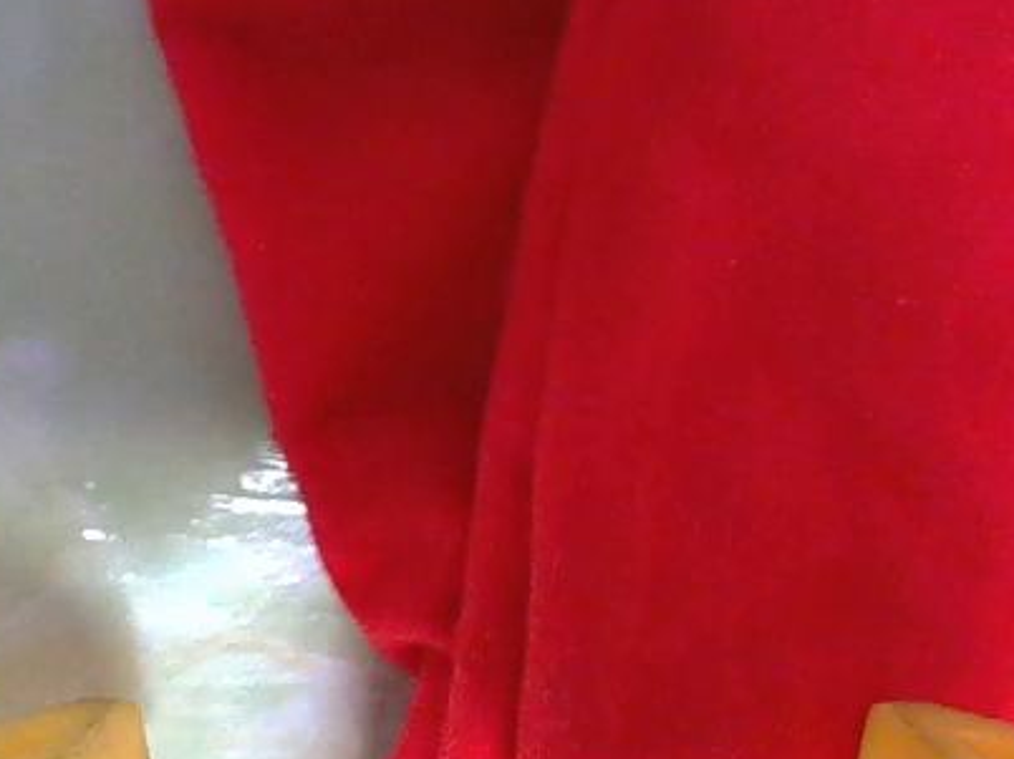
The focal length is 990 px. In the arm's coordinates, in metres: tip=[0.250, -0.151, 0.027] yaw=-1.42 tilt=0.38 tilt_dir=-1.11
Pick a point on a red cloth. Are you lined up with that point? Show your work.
Red cloth: pixel (755, 192)
Where the gripper would land: (500, 689)
Gap right in the picture ≈ 0.025 m
Gap up in the picture ≈ 0.046 m
Picture right, in the arm's axes = (cos(yaw), sin(yaw)) = (cos(-1.42), sin(-1.42)) = (0.150, -0.989)
Picture up, in the arm's axes = (-sin(yaw), cos(yaw)) = (0.989, 0.150)
Move = gap right * picture right + gap up * picture up = 0.025 * (0.150, -0.989) + 0.046 * (0.989, 0.150) = (0.049, -0.018) m
New position = tip + move = (0.250, -0.151) + (0.049, -0.018) = (0.299, -0.169) m
Distance to move = sqrt(0.049^2 + (-0.018)^2) = 0.052 m
Lined up (within 0.02 m)? 0.052 >= 0.02, so no
